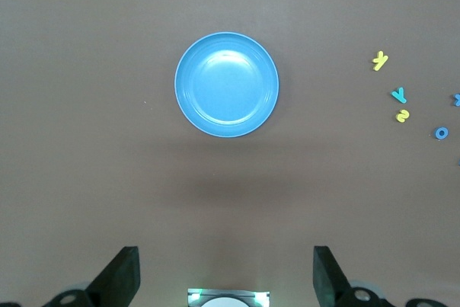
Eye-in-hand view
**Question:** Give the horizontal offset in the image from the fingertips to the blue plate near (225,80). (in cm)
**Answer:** 3 centimeters left to line up with the blue plate near (225,80).

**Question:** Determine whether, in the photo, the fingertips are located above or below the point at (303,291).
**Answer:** The fingertips appear above the point at (303,291) in the photo.

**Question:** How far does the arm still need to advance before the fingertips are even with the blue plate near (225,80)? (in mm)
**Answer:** Roughly 423 millimeters.

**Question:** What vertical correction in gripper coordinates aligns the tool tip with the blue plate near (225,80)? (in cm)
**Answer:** The up/down move of the end effector in its own frame that lines it up with the blue plate near (225,80) is 14 centimeters up.

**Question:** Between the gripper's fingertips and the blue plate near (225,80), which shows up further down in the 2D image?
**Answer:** The gripper's fingertips are further down in the 2D image.

